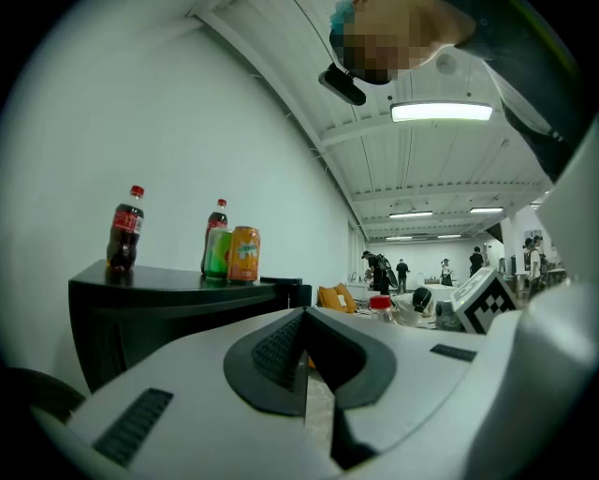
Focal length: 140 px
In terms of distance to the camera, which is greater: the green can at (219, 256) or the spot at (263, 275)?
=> spot at (263, 275)
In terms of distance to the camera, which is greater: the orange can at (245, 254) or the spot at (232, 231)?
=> spot at (232, 231)
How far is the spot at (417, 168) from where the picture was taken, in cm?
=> 197.3
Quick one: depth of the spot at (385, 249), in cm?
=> 508.9
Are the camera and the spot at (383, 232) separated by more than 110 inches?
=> yep
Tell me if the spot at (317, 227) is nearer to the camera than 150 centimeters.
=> nope
